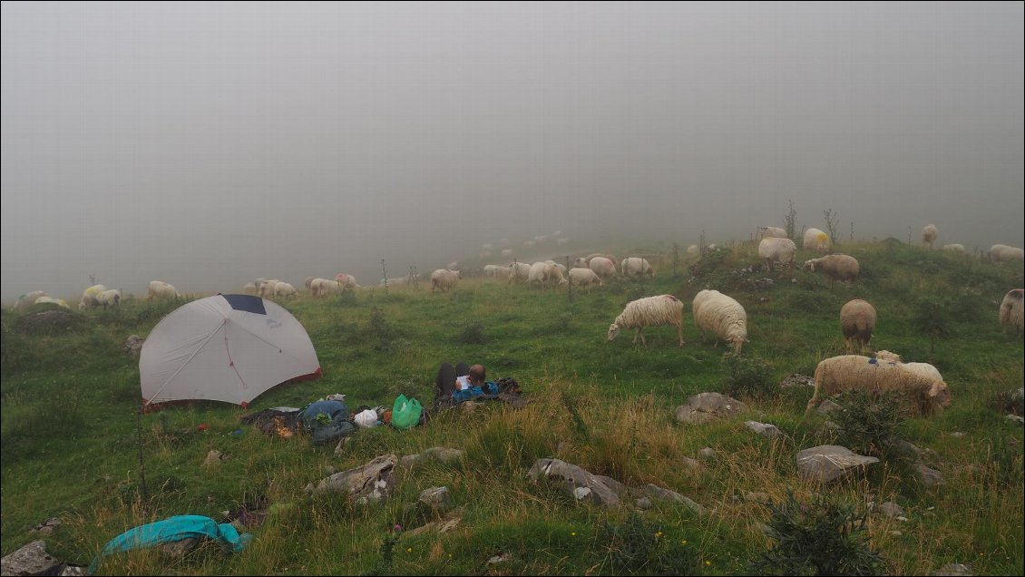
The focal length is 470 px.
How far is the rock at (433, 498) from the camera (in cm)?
472.3
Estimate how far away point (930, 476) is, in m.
5.090
